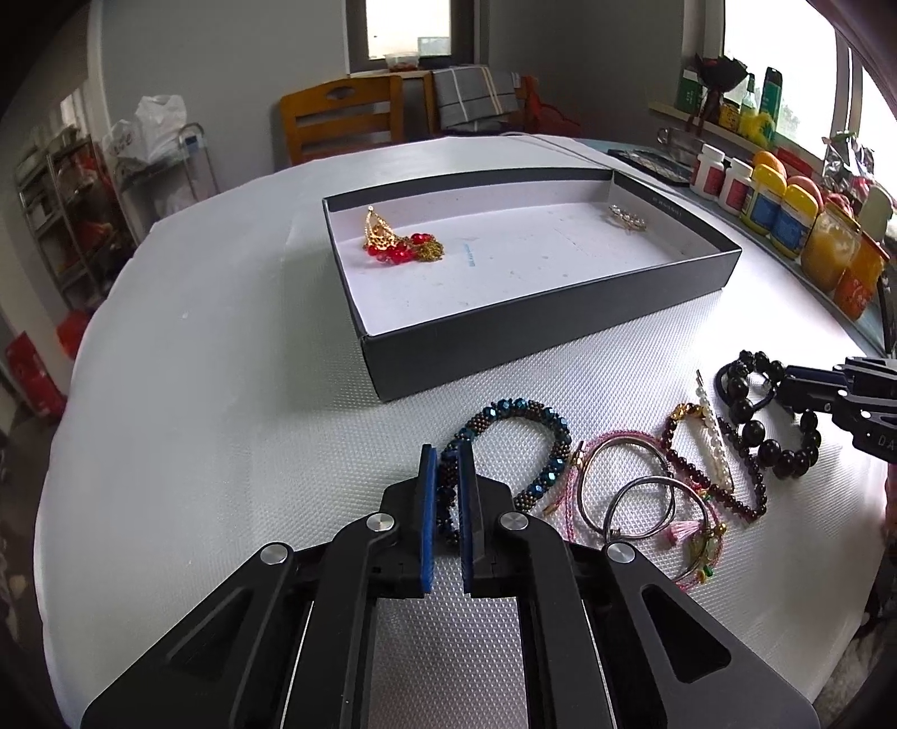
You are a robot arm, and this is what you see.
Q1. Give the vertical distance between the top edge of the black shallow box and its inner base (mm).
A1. 38

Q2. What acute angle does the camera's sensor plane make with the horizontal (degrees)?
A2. 41

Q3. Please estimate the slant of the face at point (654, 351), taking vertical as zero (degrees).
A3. 90

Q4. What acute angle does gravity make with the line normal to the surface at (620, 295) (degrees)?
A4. 87

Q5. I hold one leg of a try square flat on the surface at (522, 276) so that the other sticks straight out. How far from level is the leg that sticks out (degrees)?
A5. 89

